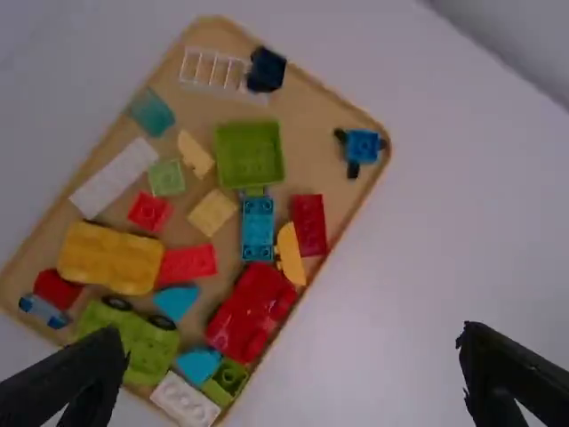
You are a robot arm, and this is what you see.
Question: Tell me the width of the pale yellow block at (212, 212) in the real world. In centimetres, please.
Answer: It measures about 4.4 cm.

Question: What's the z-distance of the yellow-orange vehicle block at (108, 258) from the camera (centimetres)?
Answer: I'd say 33.6 cm.

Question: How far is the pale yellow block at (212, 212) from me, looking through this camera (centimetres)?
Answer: Around 35.6 cm.

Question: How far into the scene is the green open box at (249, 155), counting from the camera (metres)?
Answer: About 0.350 m from the camera.

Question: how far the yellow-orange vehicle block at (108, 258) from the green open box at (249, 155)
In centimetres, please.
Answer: 17.0 cm or so.

